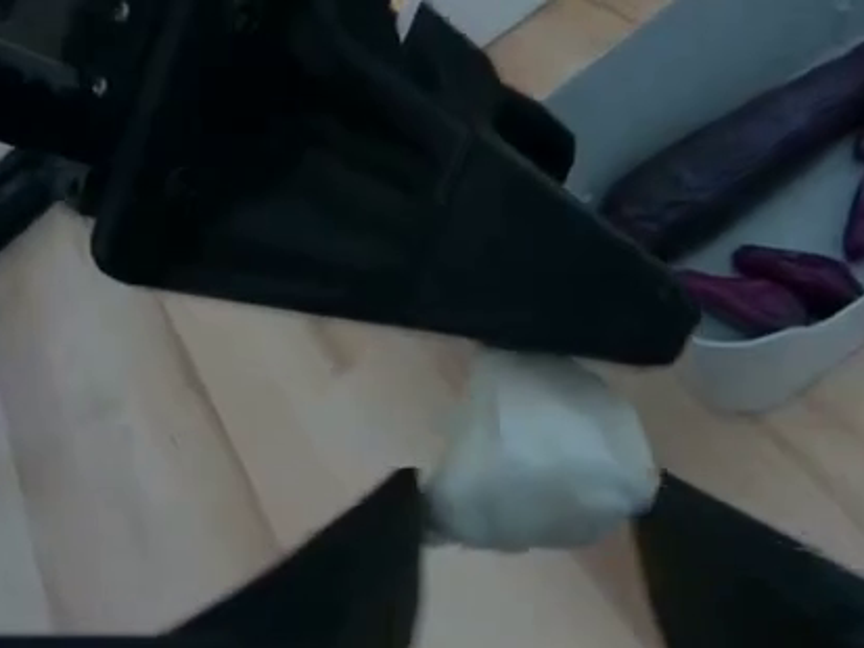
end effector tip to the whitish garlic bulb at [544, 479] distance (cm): 1.9
